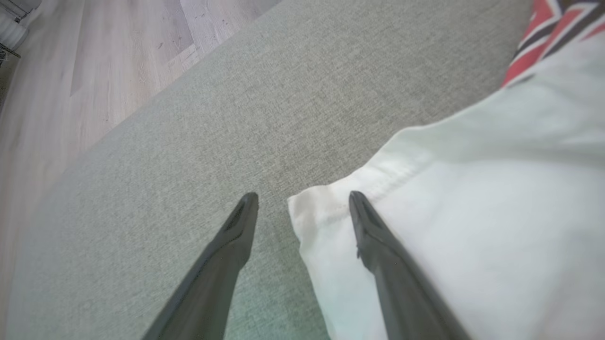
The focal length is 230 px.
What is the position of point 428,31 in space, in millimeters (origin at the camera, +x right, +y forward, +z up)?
(70, 125, 82)

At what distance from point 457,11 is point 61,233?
1.132ft

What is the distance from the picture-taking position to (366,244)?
8.2cm

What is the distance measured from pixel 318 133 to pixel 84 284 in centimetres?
20.2

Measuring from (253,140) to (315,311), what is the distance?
0.328 ft

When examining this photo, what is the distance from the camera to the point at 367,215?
0.090 meters

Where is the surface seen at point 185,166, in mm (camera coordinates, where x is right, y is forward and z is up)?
(-81, 159, 9)

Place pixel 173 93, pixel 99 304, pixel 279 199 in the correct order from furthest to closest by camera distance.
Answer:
pixel 173 93
pixel 99 304
pixel 279 199

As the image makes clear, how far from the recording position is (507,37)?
0.352 feet

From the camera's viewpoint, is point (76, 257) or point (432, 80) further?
point (76, 257)

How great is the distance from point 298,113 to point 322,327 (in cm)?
11.1

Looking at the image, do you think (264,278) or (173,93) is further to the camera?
(173,93)

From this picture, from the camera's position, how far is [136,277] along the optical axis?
0.144 m

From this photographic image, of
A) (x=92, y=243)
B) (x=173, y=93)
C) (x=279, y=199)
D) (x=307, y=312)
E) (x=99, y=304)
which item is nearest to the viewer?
(x=307, y=312)

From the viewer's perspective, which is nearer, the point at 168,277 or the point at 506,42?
the point at 506,42

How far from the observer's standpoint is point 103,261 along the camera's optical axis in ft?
0.531

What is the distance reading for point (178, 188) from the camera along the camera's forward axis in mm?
155

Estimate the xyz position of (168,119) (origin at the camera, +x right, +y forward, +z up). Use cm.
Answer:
(-11.0, 18.9, 5.0)

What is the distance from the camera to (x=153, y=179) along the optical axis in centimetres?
16.8

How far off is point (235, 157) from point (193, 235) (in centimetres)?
5.3

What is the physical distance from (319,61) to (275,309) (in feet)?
0.472

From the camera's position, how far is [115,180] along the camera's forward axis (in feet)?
0.618

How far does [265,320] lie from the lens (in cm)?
10.5
